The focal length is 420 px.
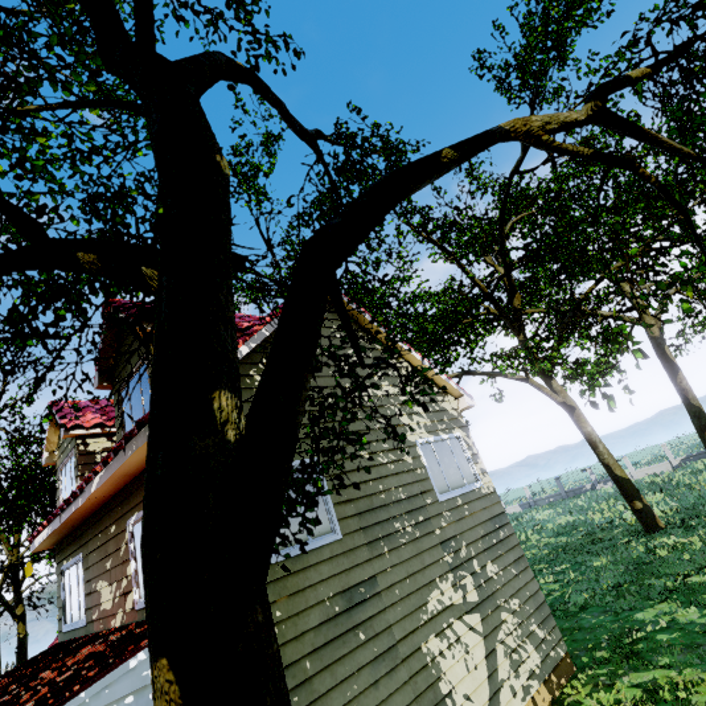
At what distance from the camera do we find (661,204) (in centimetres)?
2689

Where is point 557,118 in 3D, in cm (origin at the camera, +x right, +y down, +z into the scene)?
(163, -189, 341)

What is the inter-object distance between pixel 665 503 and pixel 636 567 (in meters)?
10.1

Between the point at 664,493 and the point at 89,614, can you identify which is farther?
the point at 664,493

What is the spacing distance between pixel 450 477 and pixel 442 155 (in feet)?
28.7

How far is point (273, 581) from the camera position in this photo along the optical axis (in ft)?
20.2

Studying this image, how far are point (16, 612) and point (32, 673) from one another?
27.7m

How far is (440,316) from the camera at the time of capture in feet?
85.9

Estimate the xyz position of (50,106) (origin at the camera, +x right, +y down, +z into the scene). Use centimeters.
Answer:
(-406, -331, 533)

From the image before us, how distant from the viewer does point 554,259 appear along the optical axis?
20.8 metres

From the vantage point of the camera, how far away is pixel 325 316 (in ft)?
32.6

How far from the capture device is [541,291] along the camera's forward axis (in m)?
31.9

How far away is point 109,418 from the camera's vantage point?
10855 mm

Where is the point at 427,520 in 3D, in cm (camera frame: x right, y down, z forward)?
(151, 342, 898)

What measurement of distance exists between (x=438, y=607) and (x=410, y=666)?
1231 mm

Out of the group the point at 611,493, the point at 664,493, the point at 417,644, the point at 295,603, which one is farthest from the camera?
the point at 611,493

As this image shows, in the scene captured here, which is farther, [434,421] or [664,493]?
[664,493]

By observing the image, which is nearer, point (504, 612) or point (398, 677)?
point (398, 677)

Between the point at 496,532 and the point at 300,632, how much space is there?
594 centimetres

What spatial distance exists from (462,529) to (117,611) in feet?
22.7

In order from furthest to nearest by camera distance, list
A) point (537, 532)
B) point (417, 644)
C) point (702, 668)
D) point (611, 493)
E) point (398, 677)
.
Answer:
point (611, 493) → point (537, 532) → point (702, 668) → point (417, 644) → point (398, 677)

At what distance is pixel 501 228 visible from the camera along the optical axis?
2154cm

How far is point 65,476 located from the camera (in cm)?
1073
